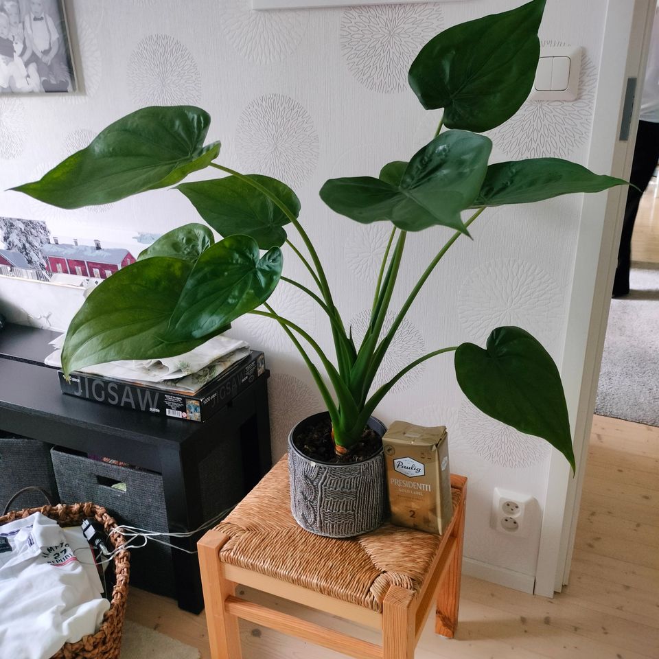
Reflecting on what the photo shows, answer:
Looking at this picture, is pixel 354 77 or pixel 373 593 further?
pixel 354 77

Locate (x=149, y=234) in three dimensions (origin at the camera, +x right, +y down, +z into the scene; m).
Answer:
(-0.44, -0.23, 1.59)

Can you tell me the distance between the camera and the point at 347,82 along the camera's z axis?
1.26 m

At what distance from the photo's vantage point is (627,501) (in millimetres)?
1802

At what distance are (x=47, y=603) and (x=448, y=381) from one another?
0.90 meters

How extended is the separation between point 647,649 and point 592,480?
0.60 meters

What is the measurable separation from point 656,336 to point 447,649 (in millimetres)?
2005

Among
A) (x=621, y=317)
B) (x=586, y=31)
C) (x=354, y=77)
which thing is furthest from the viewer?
(x=621, y=317)

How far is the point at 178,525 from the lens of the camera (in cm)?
137

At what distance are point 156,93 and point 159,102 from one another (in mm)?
21

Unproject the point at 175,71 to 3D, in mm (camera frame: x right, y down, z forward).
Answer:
(-335, -562, 1405)

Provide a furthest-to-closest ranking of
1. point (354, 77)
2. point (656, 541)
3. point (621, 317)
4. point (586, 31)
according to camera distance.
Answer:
point (621, 317)
point (656, 541)
point (354, 77)
point (586, 31)

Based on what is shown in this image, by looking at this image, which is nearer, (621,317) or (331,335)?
(331,335)

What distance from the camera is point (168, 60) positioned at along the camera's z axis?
55.2 inches

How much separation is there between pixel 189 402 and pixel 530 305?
28.3 inches

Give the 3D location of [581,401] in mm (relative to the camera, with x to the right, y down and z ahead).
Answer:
(502, 143, 1286)

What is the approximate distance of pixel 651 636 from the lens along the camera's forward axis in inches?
53.7

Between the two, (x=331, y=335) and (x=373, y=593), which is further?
(x=331, y=335)

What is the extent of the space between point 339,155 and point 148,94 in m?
0.48

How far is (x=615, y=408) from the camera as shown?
2273mm

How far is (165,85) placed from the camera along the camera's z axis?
143cm

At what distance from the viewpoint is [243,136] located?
1.40 meters

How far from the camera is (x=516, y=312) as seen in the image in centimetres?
128
